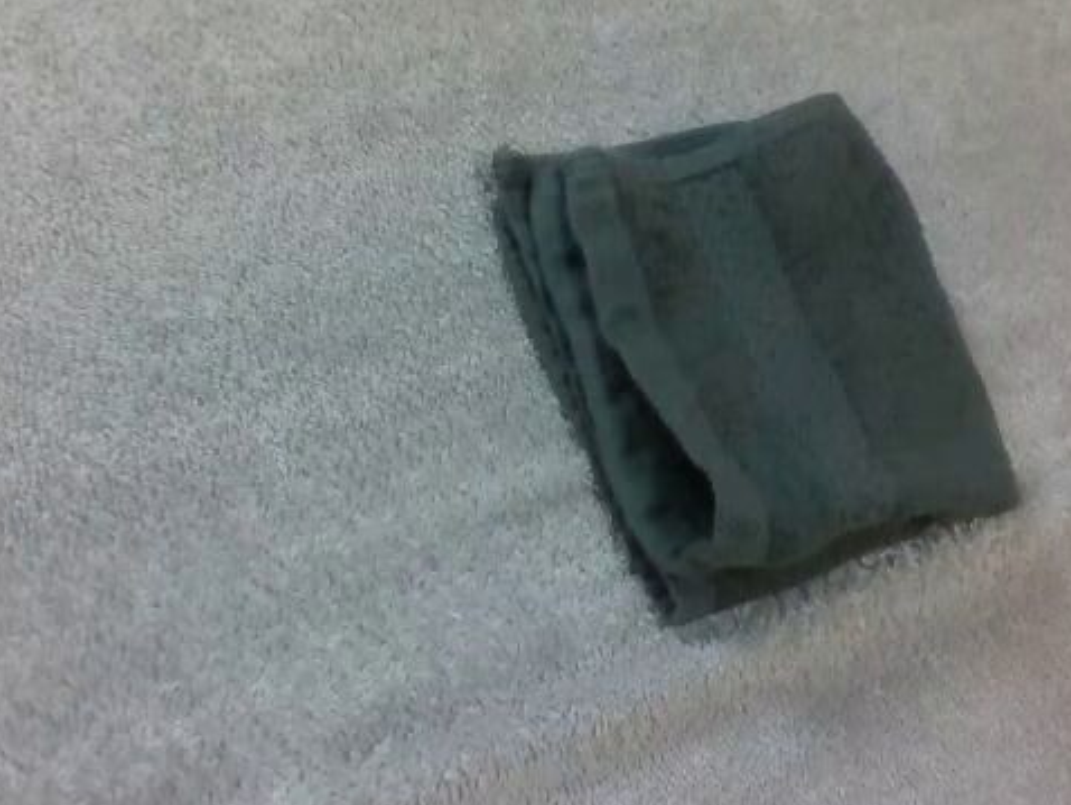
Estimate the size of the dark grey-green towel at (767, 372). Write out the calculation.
Physical span ≈ 15.3 cm
Edges: (673, 134), (840, 558)
Span in the image = √((840 − 673)² + (558 − 134)²) = 456 px
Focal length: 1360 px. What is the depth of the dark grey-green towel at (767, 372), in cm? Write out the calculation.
Depth = focal length × physical span ÷ span in the image = 1360 × 15.3 ÷ 456 = 45.6 cm
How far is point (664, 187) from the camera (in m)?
0.447
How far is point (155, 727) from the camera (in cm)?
34.2
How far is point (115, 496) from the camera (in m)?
0.355
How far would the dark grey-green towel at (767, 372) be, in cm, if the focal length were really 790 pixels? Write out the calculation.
Depth = focal length × physical span ÷ span in the image = 790 × 15.3 ÷ 456 = 26.5 cm
